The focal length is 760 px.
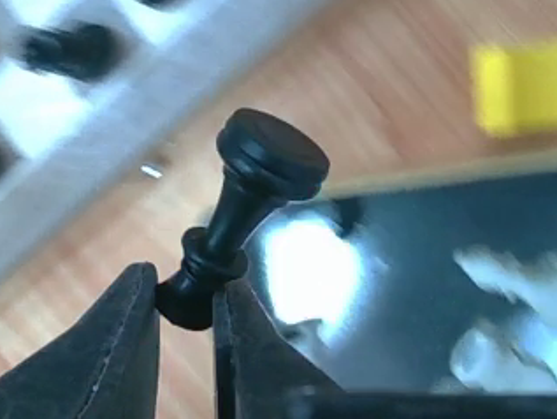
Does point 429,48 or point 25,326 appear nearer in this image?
point 429,48

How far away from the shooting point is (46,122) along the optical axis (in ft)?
0.841

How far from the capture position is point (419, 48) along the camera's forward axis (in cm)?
25.1

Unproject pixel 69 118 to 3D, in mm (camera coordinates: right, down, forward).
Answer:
(-72, -31, 254)

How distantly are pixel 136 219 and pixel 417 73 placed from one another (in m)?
0.115

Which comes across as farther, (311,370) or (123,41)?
(123,41)

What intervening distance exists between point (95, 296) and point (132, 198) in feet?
0.142

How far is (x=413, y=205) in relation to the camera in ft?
0.852

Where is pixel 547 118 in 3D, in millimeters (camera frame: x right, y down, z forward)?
(80, -27, 233)

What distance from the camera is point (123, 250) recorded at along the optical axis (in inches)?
11.26

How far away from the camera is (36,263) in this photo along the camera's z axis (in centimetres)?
29.5

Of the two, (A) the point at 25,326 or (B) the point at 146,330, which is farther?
(A) the point at 25,326

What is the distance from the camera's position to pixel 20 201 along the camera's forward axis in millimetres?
264

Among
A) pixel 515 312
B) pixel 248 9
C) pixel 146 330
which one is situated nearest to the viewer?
pixel 146 330

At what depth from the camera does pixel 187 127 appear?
0.272 metres

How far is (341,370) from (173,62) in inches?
4.88

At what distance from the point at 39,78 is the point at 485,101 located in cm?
14.6

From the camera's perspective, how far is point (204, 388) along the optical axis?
28.9 centimetres

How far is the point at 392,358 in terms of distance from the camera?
26.9 centimetres

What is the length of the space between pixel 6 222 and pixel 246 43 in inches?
4.31

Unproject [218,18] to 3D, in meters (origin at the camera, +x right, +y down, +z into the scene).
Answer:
(-0.019, -0.060, 0.238)

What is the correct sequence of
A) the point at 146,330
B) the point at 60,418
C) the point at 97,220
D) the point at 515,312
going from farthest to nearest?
the point at 97,220 → the point at 515,312 → the point at 146,330 → the point at 60,418

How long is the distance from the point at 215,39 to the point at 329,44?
4.1cm
